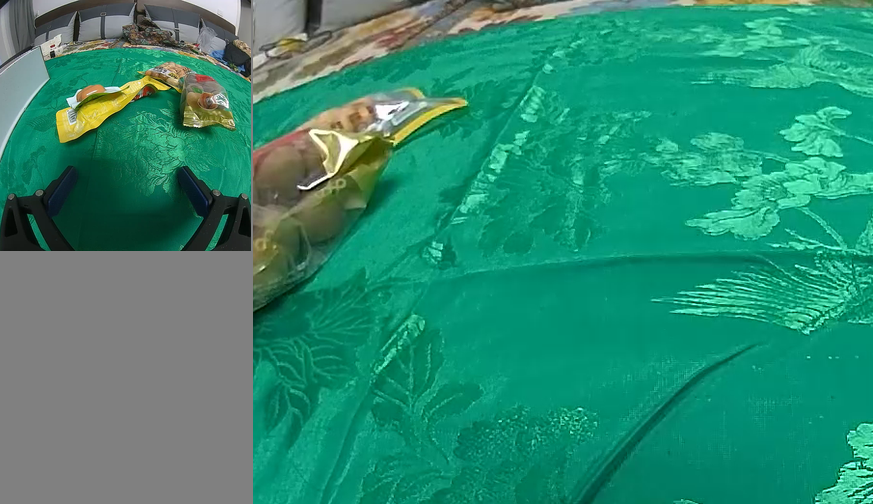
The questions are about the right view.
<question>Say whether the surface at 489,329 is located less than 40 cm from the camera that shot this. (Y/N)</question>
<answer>Y</answer>
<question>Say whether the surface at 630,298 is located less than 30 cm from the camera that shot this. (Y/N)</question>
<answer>Y</answer>
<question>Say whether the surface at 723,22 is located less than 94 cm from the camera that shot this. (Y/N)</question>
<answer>Y</answer>
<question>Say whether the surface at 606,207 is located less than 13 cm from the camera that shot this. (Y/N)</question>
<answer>N</answer>
